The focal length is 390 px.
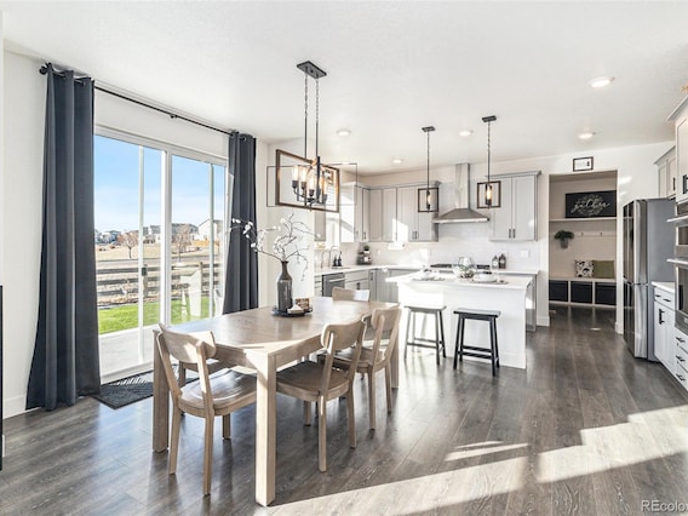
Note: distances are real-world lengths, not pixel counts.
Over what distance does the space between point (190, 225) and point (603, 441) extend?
167 inches

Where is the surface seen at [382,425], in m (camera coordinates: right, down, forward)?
(0.27, 1.21, 2.81)

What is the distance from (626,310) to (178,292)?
5477mm

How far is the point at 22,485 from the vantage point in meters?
2.05

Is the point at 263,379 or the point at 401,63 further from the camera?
the point at 401,63

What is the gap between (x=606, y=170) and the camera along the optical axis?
19.5 feet

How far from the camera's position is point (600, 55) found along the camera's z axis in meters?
2.93

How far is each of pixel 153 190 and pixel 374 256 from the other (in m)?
4.74

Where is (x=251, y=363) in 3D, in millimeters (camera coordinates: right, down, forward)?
(-493, 561, 2044)

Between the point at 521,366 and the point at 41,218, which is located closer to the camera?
the point at 41,218

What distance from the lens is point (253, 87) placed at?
11.5 ft

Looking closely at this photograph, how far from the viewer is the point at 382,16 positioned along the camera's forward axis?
2397 mm

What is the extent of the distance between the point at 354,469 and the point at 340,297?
1.80 metres

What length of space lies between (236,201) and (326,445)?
10.7 feet

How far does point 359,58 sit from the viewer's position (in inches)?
116

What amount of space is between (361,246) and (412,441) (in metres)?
5.58

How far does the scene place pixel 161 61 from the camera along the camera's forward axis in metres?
2.99

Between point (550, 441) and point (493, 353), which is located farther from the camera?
point (493, 353)

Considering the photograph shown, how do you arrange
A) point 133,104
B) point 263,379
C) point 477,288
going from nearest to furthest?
point 263,379 < point 133,104 < point 477,288

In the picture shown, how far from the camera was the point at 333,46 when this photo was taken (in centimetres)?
276

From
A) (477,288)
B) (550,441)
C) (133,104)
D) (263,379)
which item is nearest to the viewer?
(263,379)

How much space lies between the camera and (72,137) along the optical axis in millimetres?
3082

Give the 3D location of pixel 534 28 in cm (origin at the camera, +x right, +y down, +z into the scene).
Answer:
(123, -148, 256)
